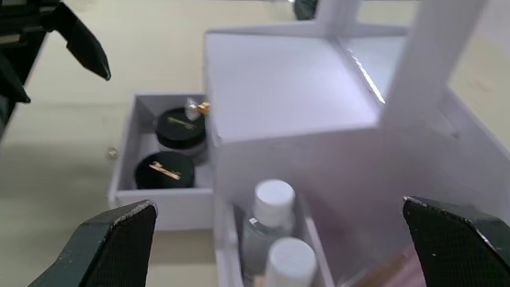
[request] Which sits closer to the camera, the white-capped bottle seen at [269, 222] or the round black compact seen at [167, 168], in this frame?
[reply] The white-capped bottle.
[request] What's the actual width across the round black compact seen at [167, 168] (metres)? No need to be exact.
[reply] 0.05 metres.
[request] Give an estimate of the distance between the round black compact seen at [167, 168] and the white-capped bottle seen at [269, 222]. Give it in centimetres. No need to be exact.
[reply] 13 centimetres.
